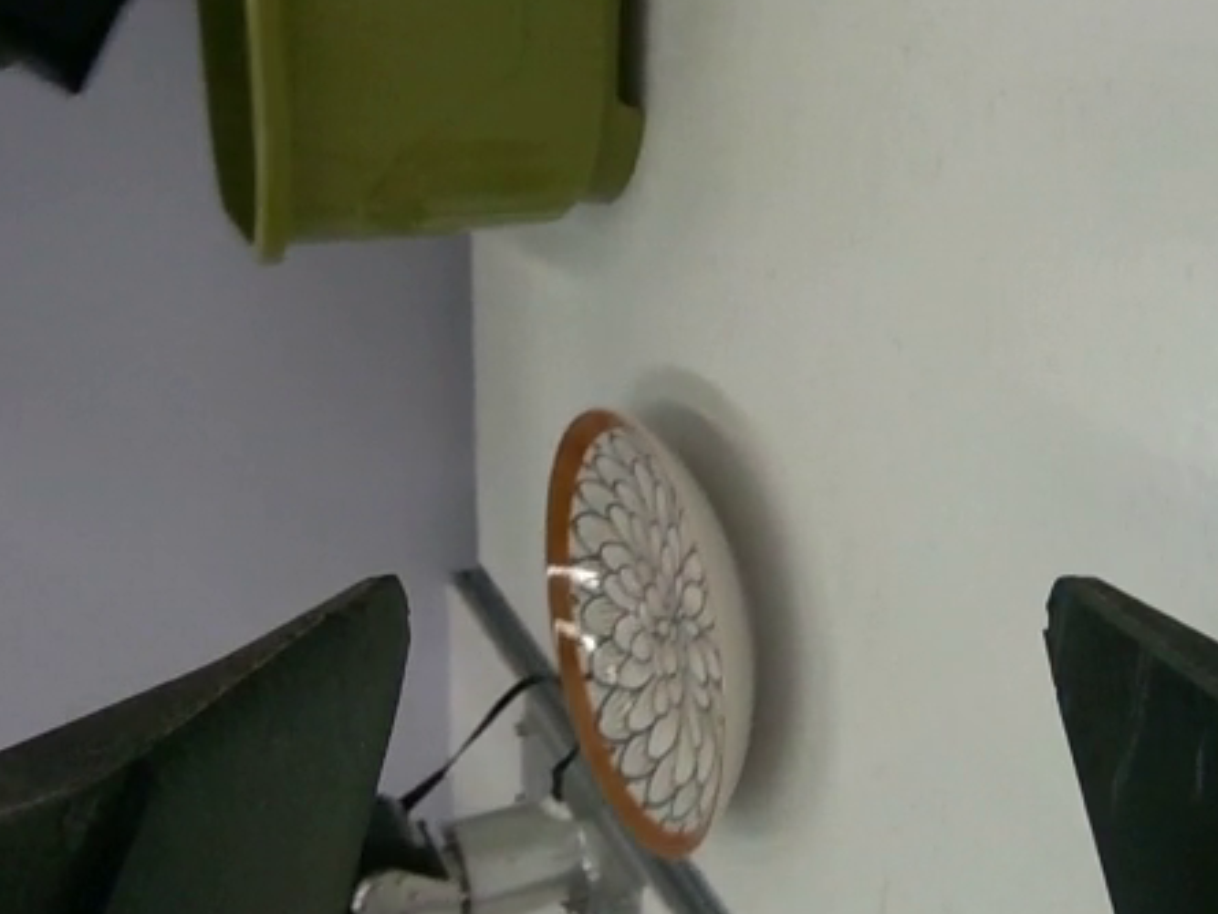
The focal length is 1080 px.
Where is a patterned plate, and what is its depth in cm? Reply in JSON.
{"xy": [641, 570], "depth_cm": 52.6}
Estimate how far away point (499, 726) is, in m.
0.797
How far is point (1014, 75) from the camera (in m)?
0.287
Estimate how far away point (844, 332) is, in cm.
37.1
